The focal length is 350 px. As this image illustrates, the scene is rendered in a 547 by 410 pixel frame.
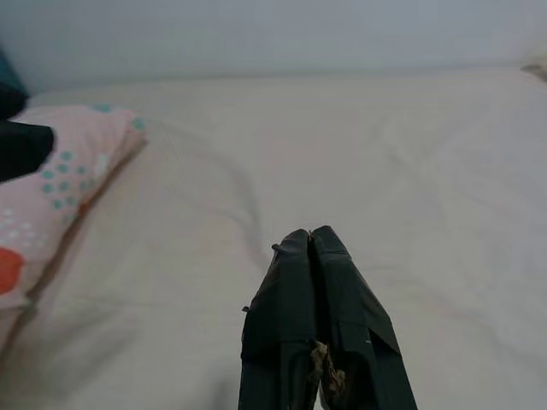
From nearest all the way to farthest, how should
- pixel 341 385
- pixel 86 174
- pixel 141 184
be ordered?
pixel 341 385 < pixel 86 174 < pixel 141 184

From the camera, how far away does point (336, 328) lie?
64mm

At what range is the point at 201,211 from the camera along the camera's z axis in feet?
1.670

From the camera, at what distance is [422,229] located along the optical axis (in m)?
0.454

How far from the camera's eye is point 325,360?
64 mm

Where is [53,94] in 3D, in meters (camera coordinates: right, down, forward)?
(-0.557, -0.271, 0.873)

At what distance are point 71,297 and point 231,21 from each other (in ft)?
2.186

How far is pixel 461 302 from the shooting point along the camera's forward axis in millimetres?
376

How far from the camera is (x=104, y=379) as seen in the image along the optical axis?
0.344 metres

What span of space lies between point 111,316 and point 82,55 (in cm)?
72.1

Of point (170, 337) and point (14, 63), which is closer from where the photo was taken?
point (170, 337)

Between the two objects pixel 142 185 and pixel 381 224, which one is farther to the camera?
pixel 142 185

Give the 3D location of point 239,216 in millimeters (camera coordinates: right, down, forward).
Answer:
(-50, 20, 496)

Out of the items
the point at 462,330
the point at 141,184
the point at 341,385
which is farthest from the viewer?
the point at 141,184

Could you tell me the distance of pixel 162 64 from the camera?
85.0cm

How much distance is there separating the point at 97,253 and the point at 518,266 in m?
0.522

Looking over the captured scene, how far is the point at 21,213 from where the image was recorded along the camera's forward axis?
39.6cm

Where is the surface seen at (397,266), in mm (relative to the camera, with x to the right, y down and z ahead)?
(145, 77, 414)

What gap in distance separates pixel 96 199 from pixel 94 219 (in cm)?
4.6

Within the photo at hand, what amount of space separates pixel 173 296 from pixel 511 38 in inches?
36.29

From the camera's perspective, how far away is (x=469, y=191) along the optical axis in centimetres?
50.1

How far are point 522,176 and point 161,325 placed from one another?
540mm
